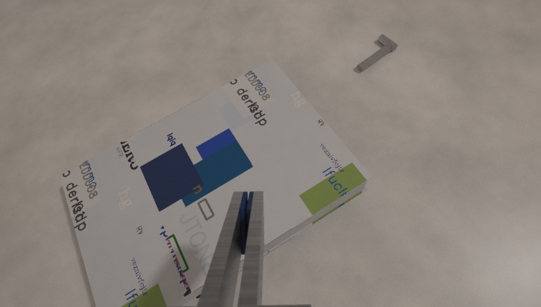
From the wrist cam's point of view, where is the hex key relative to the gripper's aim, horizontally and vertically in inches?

Right 4.3 inches, then up 3.2 inches

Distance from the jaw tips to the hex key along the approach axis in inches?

6.7 inches

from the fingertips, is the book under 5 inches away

Yep

